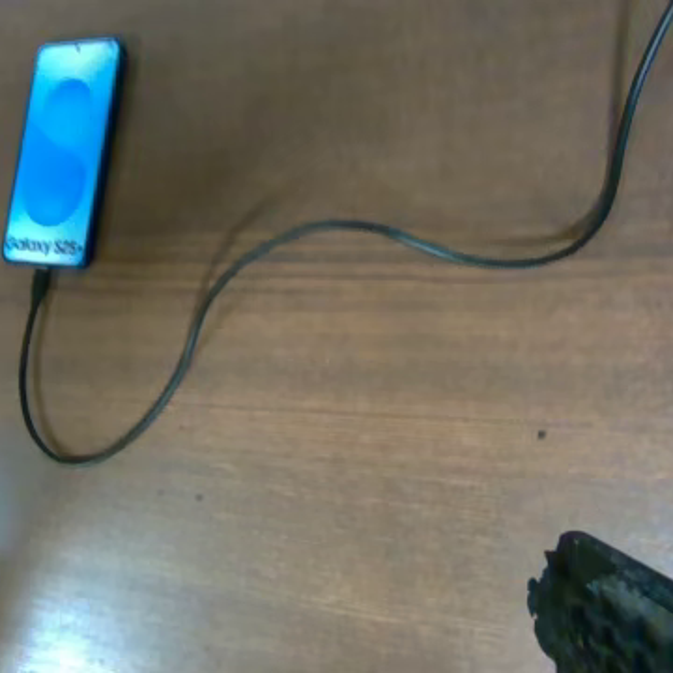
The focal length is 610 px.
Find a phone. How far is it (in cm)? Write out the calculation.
Location: (79, 66)
Edge pixels: (44, 264), (85, 39)
Size in the image = √((85 − 44)² + (264 − 39)²) = 229 px
True size ≈ 16.0 cm
Distance from the camera = focal length × true size / size in the image = 610 × 16.0 / 229 = 42.6 cm
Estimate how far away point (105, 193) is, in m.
0.411
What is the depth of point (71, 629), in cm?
38.4
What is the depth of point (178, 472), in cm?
36.9
